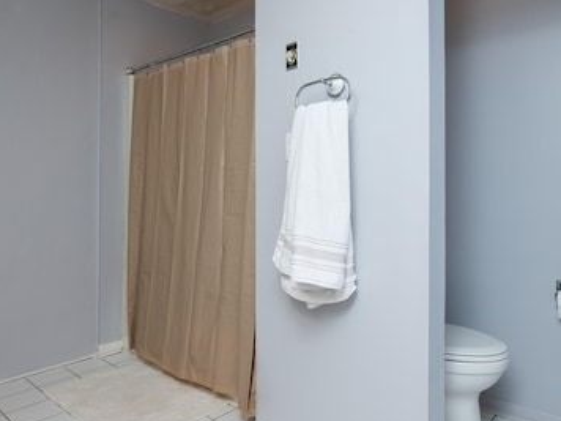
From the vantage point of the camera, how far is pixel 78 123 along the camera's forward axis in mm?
2796

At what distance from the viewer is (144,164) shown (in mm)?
2892

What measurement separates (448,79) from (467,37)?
0.22 metres

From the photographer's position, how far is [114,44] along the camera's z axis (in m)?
2.91

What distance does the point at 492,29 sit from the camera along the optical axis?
1989mm

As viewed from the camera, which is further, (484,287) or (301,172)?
(484,287)

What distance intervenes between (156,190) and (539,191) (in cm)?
205

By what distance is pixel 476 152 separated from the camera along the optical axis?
2.08 m

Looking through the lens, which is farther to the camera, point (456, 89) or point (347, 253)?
point (456, 89)

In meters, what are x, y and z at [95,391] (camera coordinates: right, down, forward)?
(-0.92, 0.91, 2.46)

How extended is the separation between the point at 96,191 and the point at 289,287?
1.74m

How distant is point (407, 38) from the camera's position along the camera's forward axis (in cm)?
136

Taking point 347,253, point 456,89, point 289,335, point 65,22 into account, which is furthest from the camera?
point 65,22

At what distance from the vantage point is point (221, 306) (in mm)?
2270

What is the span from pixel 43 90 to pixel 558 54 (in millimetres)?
2646

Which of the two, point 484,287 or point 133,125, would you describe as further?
point 133,125

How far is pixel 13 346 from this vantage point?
263cm

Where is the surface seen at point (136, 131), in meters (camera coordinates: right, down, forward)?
(-0.89, -0.50, 2.93)

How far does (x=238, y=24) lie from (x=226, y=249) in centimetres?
174

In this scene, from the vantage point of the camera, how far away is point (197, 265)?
7.95 ft

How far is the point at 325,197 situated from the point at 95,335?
206cm

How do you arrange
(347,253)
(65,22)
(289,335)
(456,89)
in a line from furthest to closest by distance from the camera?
(65,22), (456,89), (289,335), (347,253)

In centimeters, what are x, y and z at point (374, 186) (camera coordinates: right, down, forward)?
(32, -8, 149)
